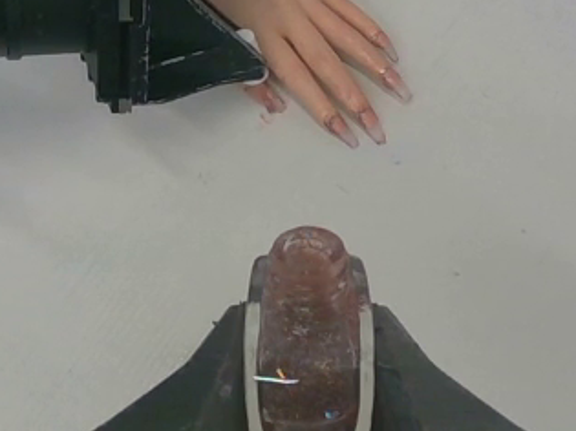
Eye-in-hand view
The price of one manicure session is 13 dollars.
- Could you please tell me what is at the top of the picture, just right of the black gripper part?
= A hand with long nails
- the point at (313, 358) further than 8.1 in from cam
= No
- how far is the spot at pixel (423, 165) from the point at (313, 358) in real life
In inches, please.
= 12.8
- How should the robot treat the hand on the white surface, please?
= Move slowly and avoid pressing on or pinching the fingers or nails.
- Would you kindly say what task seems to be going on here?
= It may be a nail-care task, with robotic equipment working near a hand laid on a white surface.
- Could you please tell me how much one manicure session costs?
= 13 dollars
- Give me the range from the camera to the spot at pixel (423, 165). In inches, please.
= 16.6
